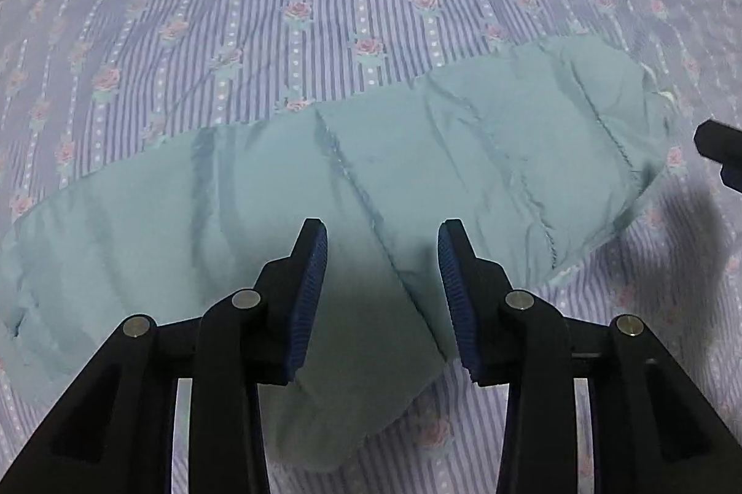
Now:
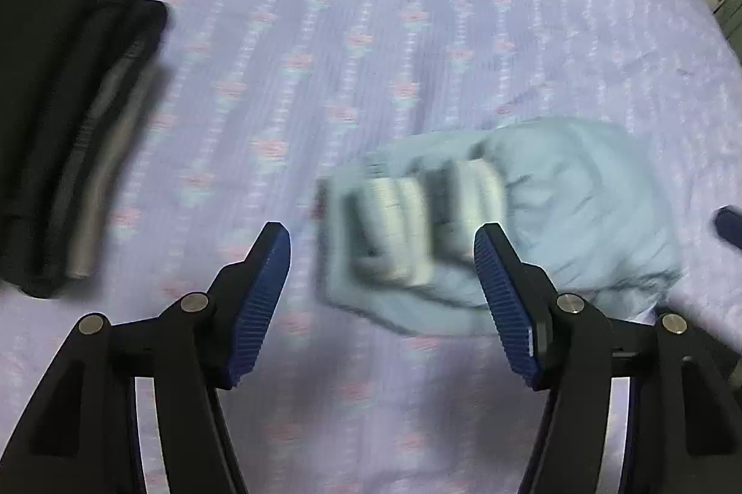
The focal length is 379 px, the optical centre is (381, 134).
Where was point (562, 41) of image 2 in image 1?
out of view
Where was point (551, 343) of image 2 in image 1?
on the gripper
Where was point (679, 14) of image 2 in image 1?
out of view
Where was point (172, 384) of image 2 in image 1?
on the gripper
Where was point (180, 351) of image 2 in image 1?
on the gripper
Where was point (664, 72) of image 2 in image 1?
out of view
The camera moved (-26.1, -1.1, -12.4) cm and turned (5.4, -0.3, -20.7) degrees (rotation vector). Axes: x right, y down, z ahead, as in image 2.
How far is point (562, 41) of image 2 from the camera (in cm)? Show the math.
In image 1: out of view, so can't triangulate
Depth ~ 43.6 cm
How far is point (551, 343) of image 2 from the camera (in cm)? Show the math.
In image 1: it moves with the camera, so can't triangulate
Depth ~ 6.5 cm
